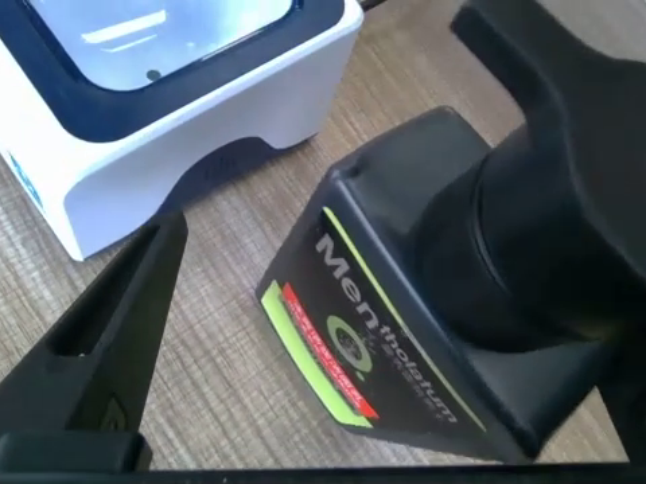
camera to pixel (264, 249) distance pls
[metres] Digits only.
0.171
What's the length of the vector from pixel (264, 249) to the bottle seen at (432, 309)? [metres] Digits only.
0.105
For the bottle seen at (432, 309) and pixel (544, 82), whose distance to the camera is larger?
bottle seen at (432, 309)
